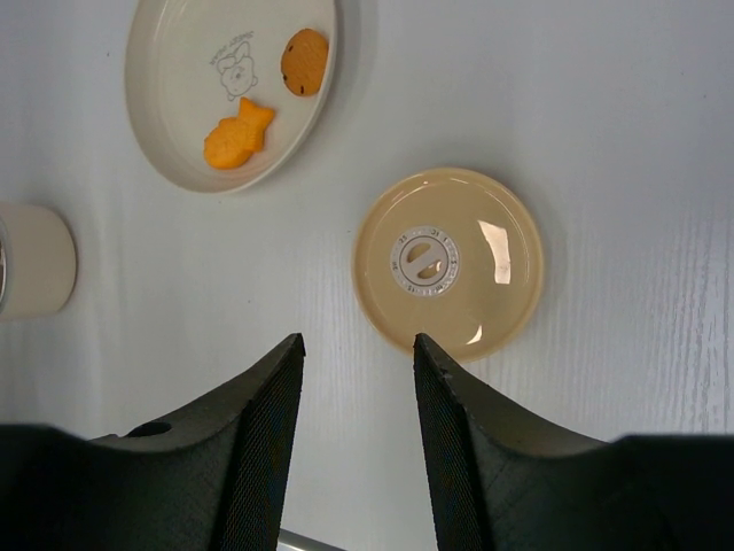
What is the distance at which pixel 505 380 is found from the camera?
265 mm

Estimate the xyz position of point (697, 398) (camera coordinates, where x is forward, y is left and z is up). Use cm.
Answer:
(22.3, -16.7, -6.0)

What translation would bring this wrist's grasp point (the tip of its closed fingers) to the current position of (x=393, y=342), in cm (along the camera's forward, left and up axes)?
(13.0, -2.0, -1.9)

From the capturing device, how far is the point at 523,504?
0.05 m

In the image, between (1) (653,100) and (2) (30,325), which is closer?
(1) (653,100)

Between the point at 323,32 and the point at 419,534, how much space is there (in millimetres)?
340

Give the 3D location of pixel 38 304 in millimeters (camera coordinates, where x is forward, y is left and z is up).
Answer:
(420, 310, -24)

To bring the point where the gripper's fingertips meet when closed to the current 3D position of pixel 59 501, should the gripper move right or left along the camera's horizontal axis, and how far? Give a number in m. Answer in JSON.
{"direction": "left", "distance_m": 0.020}

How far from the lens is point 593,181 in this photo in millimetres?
240

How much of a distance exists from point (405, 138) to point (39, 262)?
35.3 centimetres

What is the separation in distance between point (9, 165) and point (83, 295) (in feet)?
0.61

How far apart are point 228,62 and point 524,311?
28.3 cm

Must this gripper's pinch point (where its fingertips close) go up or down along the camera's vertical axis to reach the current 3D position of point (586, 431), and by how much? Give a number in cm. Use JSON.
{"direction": "down", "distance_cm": 6.4}

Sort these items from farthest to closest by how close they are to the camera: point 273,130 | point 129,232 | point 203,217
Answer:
point 129,232 > point 203,217 > point 273,130

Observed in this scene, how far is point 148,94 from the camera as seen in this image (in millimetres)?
369

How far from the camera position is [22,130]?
18.72 inches

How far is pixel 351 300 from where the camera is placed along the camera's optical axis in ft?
1.01

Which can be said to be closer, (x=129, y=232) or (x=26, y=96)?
(x=129, y=232)

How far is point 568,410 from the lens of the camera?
0.820 feet

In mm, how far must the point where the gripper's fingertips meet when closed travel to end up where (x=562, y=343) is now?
152

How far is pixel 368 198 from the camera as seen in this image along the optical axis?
0.981 ft

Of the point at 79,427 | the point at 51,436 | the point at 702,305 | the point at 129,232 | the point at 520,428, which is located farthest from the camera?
the point at 79,427

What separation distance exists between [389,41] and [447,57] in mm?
42

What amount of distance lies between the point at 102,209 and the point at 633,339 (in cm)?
44.4

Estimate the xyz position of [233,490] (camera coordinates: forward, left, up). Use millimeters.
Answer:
(68, 20, -32)

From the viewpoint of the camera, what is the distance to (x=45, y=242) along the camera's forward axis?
413mm

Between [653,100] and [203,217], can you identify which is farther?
[203,217]
